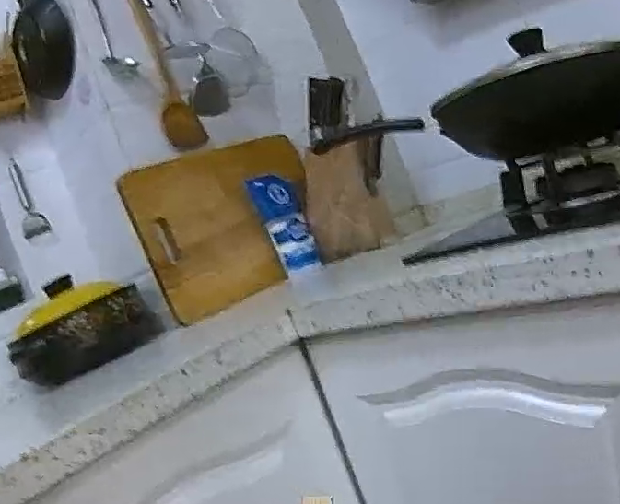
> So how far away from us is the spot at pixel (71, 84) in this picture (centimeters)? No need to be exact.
98 cm
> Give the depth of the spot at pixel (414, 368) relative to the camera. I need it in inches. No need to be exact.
24 in
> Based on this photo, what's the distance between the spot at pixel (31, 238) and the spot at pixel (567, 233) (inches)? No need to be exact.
37 in
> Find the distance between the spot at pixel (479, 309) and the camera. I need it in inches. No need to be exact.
20 in
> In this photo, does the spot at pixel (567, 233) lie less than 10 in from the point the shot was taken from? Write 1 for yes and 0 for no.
0
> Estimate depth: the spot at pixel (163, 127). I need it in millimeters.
993 mm
